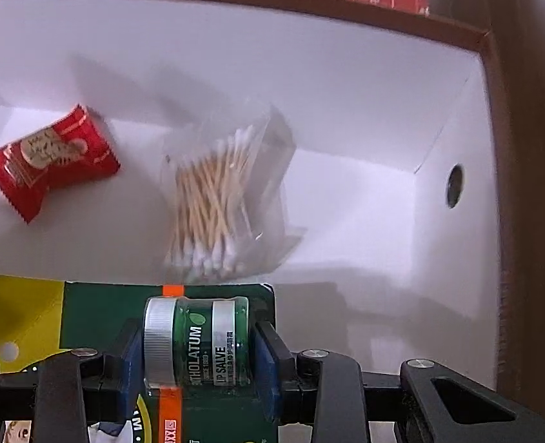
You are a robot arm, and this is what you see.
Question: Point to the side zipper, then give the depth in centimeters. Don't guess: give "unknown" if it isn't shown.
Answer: unknown

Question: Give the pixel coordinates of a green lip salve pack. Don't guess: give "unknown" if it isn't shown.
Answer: [198, 339]

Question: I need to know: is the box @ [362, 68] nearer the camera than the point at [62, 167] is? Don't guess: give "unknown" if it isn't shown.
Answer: Yep.

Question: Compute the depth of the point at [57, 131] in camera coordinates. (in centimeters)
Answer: 26.5 cm.

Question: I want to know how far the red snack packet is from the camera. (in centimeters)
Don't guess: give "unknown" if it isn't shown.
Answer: 24.5 cm.

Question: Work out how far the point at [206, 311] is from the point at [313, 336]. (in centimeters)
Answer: 12.5 cm.

